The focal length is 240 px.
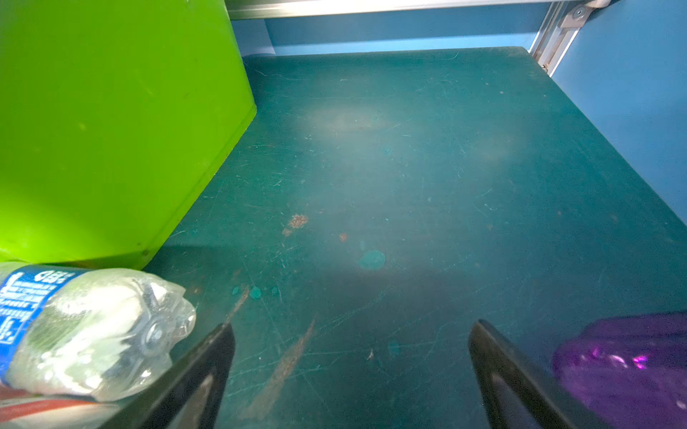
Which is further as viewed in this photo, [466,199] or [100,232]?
[466,199]

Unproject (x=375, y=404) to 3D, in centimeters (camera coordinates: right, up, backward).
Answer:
(1.6, -10.7, -13.2)

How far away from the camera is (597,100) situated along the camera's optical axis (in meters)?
0.304

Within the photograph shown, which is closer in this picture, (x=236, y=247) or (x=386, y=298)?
(x=386, y=298)

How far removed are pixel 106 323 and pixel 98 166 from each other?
0.281ft

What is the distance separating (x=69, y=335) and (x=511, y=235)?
26.5 cm

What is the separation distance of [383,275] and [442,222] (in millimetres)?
66

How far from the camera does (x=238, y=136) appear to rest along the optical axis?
26.3 centimetres

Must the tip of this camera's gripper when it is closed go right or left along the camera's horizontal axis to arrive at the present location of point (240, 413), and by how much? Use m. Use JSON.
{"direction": "left", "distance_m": 0.056}

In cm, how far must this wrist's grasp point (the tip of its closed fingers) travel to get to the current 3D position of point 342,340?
6.6

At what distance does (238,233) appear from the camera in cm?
19.9

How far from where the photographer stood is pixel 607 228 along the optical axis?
186 mm

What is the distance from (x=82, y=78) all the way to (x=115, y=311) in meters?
0.114

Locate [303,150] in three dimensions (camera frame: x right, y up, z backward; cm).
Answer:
(-4.3, 4.5, -25.5)

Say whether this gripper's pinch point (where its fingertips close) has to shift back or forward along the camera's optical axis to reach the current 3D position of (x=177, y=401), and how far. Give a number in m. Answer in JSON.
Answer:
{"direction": "back", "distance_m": 0.026}

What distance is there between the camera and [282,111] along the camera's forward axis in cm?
29.8

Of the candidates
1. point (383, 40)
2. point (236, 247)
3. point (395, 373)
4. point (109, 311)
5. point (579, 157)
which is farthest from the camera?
point (383, 40)

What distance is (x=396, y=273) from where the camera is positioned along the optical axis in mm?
174

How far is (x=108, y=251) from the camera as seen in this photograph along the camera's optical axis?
160mm

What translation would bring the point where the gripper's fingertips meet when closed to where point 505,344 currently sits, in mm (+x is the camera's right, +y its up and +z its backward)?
(51, 7, 19)

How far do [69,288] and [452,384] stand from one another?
0.204 meters

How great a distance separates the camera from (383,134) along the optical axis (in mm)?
265

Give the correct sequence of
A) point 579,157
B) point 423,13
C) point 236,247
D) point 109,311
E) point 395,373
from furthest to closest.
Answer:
point 423,13
point 579,157
point 236,247
point 395,373
point 109,311

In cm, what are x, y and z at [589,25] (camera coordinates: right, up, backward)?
(31.9, 20.9, -31.4)

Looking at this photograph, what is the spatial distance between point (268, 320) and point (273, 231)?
64 millimetres

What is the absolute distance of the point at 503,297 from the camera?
161mm

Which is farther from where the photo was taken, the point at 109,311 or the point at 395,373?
the point at 395,373
